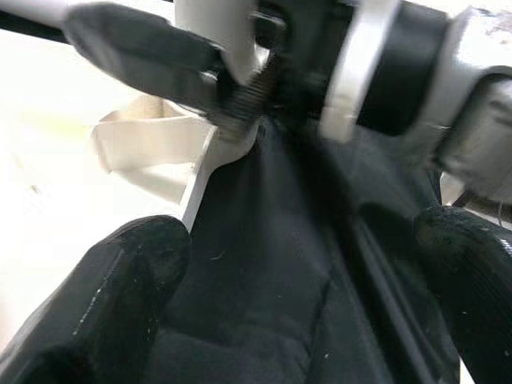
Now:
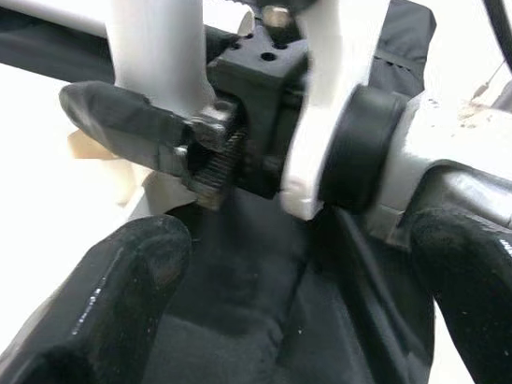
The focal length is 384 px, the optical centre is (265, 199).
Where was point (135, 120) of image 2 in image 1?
moved
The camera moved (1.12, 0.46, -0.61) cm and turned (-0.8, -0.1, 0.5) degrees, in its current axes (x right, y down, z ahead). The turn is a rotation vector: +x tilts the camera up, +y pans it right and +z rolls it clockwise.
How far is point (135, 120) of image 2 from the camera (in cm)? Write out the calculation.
In image 1: it moved, so can't triangulate
Depth by eye ≈ 12.6 cm
